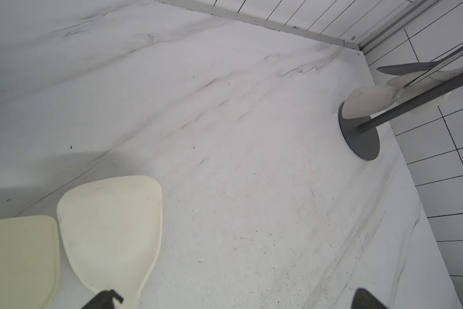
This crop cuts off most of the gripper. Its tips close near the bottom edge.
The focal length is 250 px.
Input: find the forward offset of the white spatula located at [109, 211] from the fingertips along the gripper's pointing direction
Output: The forward distance from the fingertips along the tool axis to the white spatula located at [109, 211] is 12.2 centimetres.
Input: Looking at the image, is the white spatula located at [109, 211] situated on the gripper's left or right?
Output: For alignment with the white spatula located at [109, 211], the direction of travel is left.
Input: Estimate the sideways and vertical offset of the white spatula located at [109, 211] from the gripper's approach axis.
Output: Aligning the claw with the white spatula located at [109, 211] in the end effector's frame takes 10.6 centimetres left and 5.6 centimetres down.
